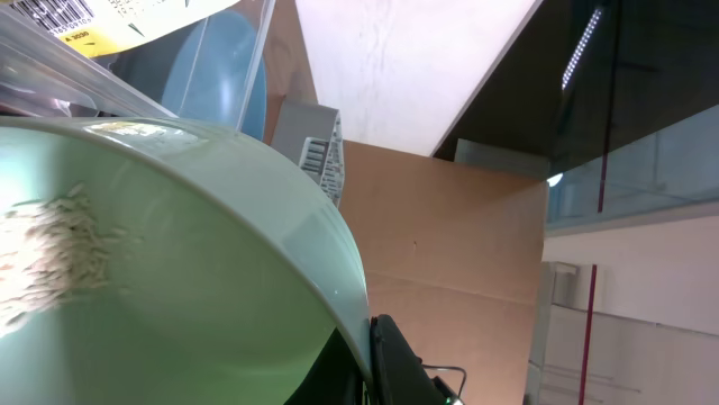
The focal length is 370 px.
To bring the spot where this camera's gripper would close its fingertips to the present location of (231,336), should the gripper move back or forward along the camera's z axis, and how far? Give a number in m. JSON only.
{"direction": "forward", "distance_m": 0.042}

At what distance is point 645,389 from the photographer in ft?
7.020

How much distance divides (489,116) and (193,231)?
113.6cm

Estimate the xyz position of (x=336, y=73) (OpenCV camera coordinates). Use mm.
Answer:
(-56, -279, 786)

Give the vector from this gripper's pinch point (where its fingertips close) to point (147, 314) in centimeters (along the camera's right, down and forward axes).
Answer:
(-7.7, 0.6, 3.6)

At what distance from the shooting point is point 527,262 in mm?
1160

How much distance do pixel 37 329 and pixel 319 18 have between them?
0.612 metres

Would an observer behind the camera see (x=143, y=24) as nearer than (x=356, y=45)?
Yes

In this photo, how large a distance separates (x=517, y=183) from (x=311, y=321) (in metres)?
1.195

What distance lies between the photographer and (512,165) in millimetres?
1229

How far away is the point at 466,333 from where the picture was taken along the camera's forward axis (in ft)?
3.689

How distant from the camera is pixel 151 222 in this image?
0.387 ft

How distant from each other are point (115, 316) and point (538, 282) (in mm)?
1230

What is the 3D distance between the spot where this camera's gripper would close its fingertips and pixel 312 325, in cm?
3.7

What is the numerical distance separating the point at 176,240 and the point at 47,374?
5.3 cm

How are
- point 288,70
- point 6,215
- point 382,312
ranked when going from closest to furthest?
1. point 6,215
2. point 288,70
3. point 382,312

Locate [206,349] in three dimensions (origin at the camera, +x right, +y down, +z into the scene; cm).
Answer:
(-5.9, 5.5, 13.8)

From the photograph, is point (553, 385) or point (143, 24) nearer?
point (143, 24)

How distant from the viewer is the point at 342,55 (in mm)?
712

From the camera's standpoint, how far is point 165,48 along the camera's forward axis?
0.761 ft

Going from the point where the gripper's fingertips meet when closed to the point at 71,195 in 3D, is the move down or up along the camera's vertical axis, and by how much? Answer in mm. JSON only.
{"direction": "up", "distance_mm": 36}

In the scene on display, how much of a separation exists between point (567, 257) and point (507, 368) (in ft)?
5.122

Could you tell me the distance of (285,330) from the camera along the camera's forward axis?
132mm

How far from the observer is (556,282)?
274.4 cm

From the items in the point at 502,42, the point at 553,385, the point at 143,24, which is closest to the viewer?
the point at 143,24

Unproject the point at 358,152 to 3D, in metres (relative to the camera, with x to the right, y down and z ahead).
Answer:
(-0.011, -0.167, 1.206)

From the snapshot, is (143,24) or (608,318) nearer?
(143,24)
